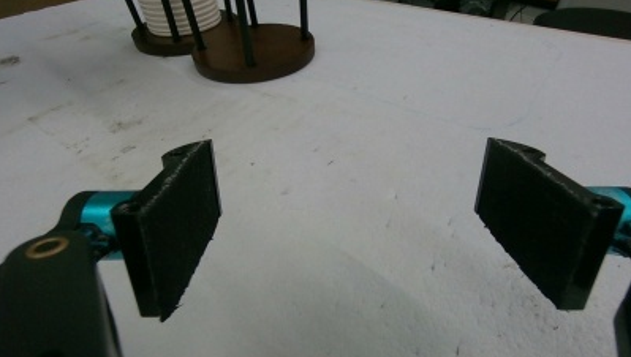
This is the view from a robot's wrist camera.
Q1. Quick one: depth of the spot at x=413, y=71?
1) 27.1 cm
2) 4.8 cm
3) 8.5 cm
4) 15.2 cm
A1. 1

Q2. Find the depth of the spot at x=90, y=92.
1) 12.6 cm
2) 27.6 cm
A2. 2

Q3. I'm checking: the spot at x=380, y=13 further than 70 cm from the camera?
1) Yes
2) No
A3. 2

